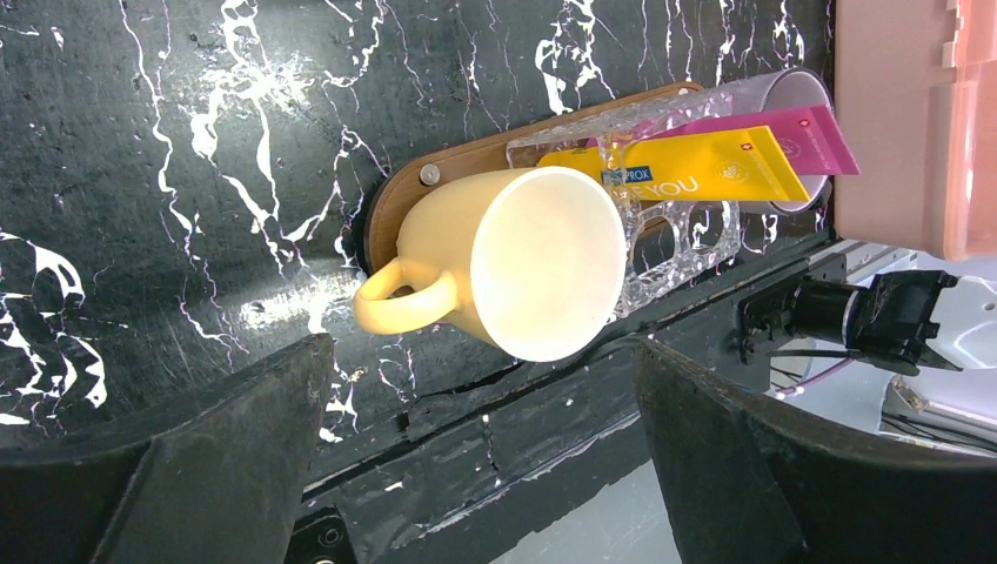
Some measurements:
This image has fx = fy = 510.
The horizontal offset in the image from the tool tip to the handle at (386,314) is 3.5 centimetres to the left.
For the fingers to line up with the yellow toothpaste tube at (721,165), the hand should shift 10.0 centimetres to the right.
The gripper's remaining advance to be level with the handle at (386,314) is 2.9 centimetres.
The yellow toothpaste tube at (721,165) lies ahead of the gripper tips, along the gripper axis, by 9.3 centimetres.
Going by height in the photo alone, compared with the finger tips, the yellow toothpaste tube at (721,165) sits higher.
